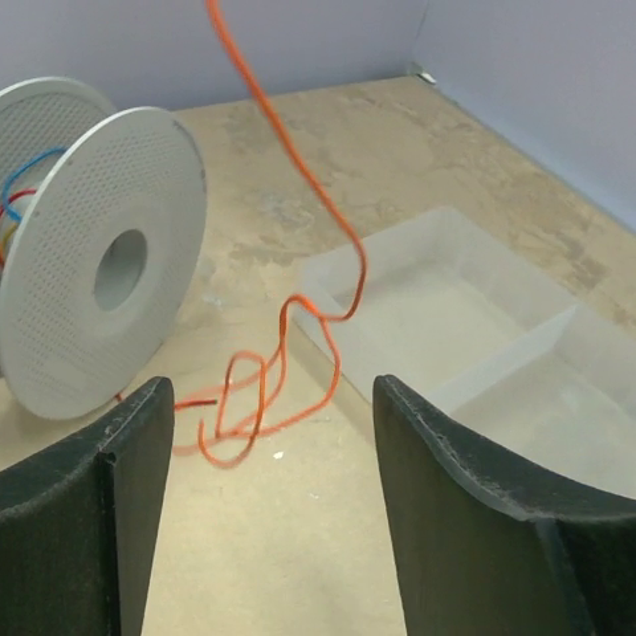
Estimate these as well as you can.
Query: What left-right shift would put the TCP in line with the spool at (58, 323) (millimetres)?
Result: 118 mm to the left
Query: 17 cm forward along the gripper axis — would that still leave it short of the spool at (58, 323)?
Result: No
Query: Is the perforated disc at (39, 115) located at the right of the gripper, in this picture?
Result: No
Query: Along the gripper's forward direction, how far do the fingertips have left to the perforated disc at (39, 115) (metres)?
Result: 0.218 m
